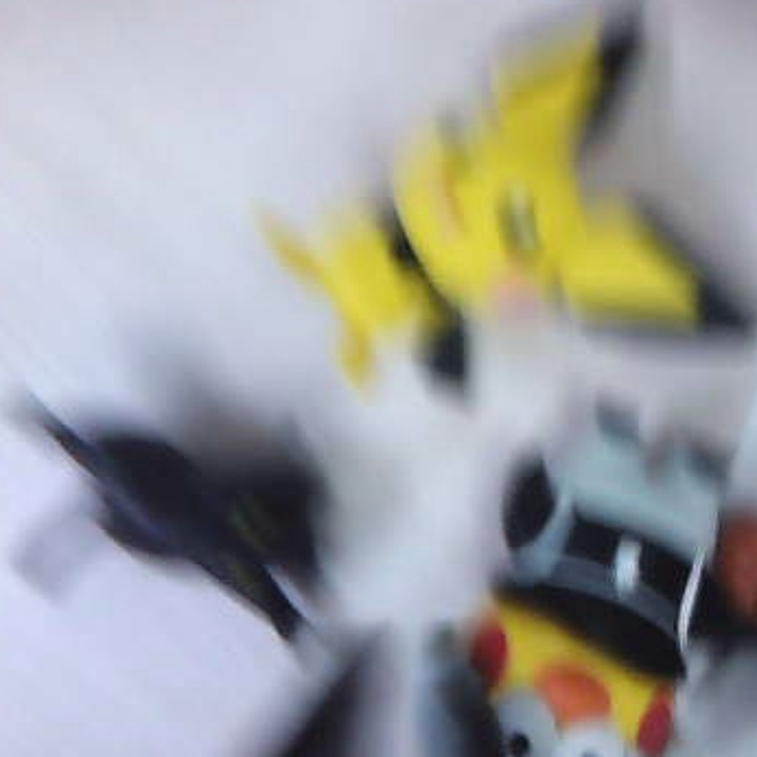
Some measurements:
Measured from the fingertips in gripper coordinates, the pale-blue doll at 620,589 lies 2.4 centimeters right, 3.5 centimeters down and 3.4 centimeters forward.
